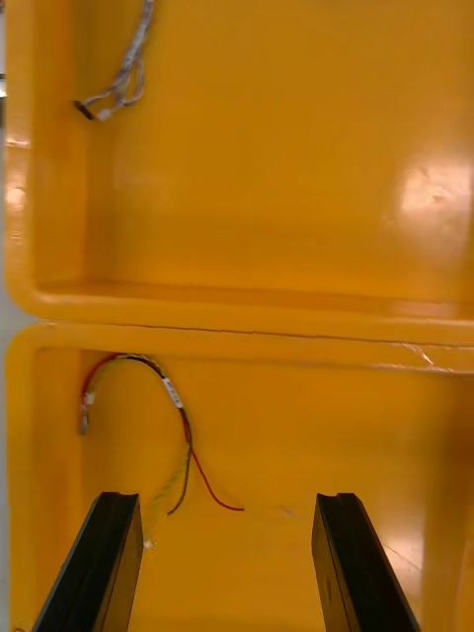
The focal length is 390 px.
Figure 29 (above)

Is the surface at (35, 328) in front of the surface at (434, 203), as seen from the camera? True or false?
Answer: true
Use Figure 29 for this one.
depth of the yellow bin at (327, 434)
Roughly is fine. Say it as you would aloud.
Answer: twenty-nine centimetres
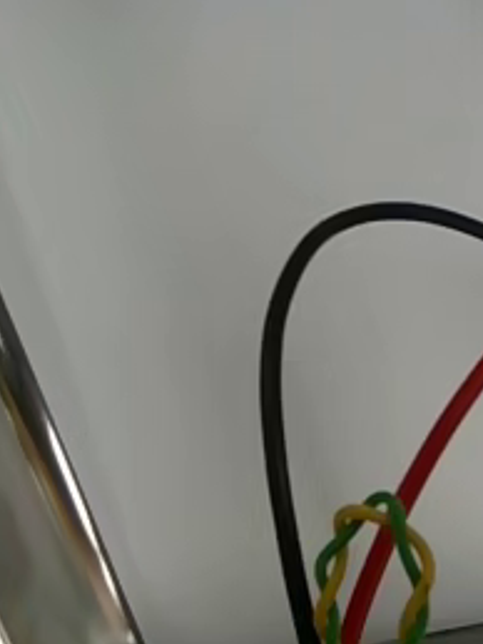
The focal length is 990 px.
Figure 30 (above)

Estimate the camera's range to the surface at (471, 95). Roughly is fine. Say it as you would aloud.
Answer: eighteen centimetres
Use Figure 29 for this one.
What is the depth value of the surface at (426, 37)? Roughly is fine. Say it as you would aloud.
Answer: twenty-six centimetres
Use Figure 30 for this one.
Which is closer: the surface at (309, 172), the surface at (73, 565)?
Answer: the surface at (309, 172)
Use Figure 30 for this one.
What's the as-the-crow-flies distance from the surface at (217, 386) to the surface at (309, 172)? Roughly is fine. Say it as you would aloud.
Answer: five centimetres
